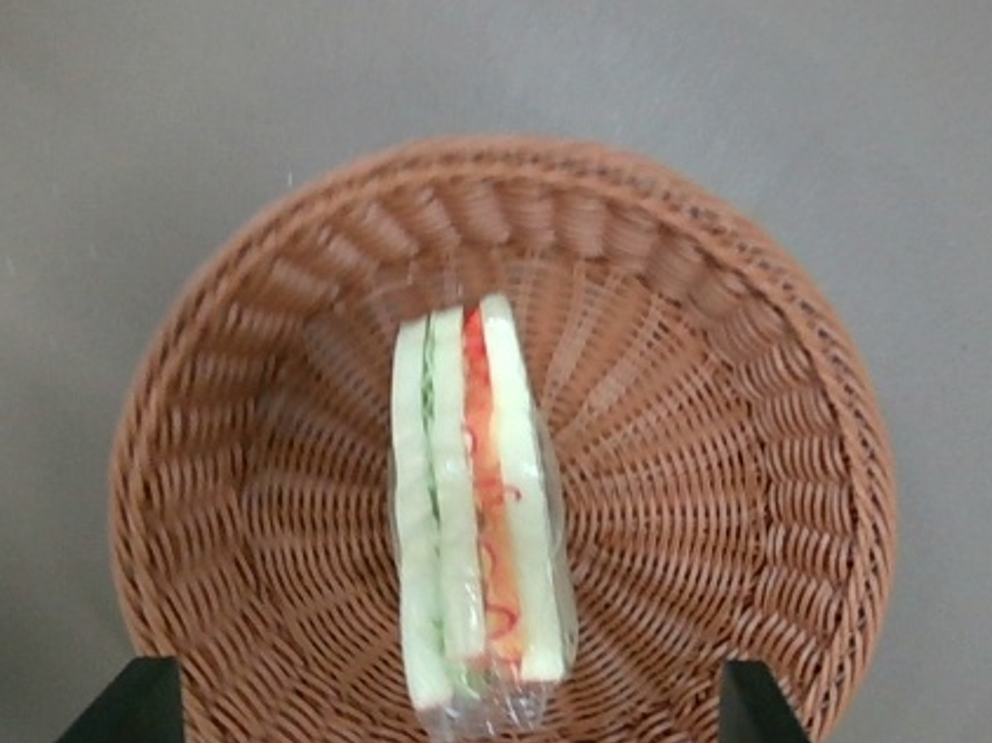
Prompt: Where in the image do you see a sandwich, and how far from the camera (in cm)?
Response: (x=476, y=518), 28.9 centimeters

